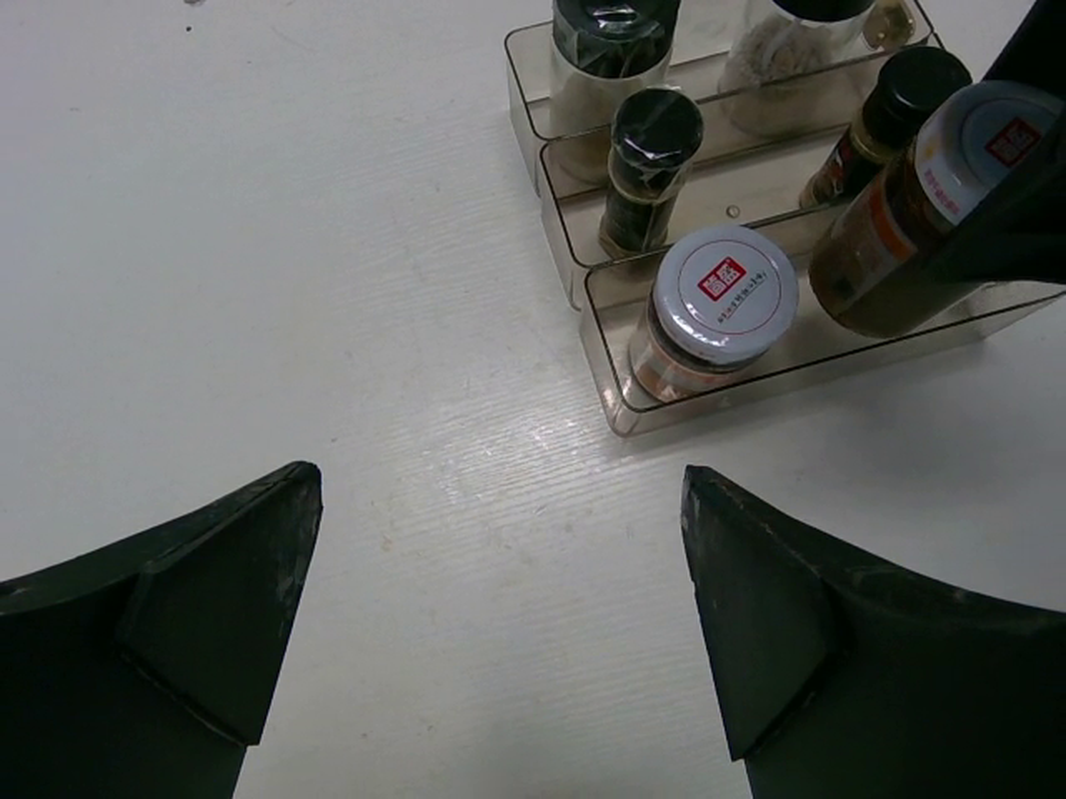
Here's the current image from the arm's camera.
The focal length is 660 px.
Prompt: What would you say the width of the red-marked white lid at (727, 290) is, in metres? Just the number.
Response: 0.063

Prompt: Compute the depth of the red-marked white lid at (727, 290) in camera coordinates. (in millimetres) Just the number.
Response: 282

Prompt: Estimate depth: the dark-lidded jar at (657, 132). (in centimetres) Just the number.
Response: 29.4

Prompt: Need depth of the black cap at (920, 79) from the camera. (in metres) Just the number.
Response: 0.296

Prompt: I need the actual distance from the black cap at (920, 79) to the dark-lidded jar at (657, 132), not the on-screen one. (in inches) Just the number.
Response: 4.9

